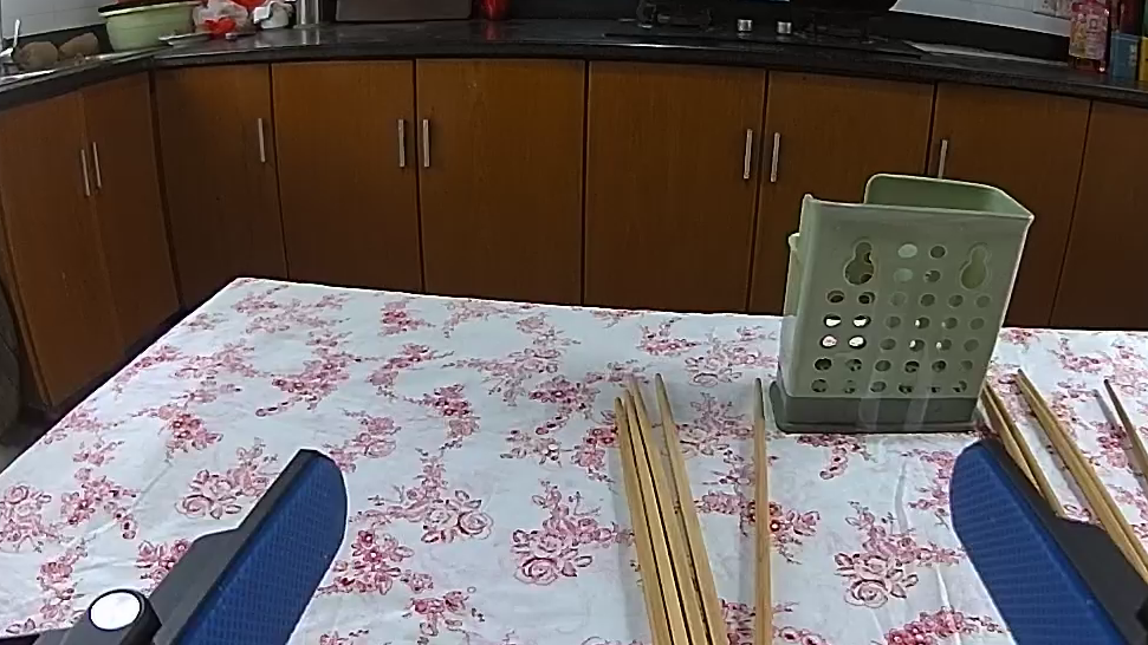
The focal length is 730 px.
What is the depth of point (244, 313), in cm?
50.2
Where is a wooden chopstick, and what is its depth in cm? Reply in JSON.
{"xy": [687, 507], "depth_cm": 33.6}
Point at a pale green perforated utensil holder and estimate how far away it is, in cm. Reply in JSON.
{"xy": [897, 288], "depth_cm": 37.8}
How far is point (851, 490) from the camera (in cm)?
35.7
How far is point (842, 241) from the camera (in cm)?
36.8
